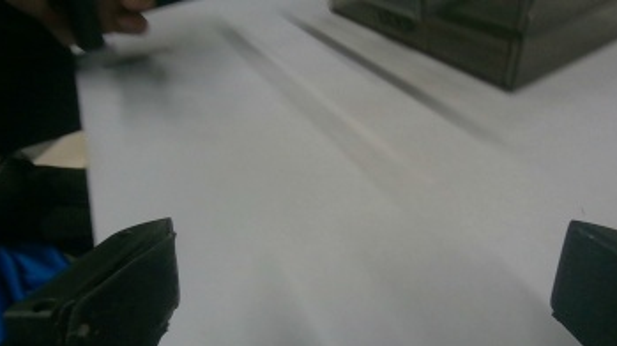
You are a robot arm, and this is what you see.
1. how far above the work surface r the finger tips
58 mm
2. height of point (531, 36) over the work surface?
36 mm
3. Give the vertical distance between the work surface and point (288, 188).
0 mm
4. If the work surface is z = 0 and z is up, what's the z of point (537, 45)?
28 mm
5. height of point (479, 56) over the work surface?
16 mm
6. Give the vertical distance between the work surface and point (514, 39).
35 mm
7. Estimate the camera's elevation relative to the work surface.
144 mm
